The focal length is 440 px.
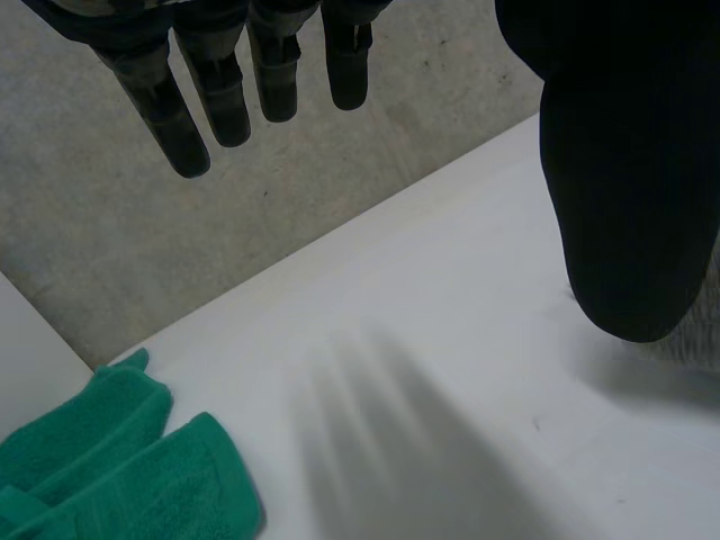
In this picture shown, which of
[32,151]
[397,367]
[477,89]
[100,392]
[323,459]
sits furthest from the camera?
[477,89]

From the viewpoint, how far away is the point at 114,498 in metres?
0.293

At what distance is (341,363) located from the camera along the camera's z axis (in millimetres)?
338

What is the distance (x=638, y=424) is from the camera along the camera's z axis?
7.37 inches

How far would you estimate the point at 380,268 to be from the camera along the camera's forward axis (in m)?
0.465

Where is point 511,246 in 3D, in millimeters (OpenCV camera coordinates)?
(126, -23, 371)

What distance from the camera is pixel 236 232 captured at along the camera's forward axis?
665 mm

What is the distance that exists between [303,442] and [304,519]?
56 millimetres

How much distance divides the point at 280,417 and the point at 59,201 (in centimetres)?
49.1

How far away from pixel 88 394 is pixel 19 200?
0.987 ft

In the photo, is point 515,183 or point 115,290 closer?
point 515,183

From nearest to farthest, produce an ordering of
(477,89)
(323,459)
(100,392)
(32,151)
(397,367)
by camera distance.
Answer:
1. (323,459)
2. (397,367)
3. (100,392)
4. (32,151)
5. (477,89)

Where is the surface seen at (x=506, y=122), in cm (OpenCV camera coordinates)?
(24.0, -25.1, 72.5)

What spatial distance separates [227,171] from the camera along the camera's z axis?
63.7cm

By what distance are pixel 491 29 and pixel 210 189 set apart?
0.491m

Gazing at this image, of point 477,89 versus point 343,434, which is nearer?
point 343,434

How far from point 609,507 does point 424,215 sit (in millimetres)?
413

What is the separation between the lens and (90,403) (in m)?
0.449

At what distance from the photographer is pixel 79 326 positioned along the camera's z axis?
2.113 feet

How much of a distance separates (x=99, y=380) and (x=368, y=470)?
1.287 ft

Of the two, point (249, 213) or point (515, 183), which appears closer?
point (515, 183)

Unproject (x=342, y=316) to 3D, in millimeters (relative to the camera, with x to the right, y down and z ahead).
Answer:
(-17, 40, 409)

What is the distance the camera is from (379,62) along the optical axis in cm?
64.9
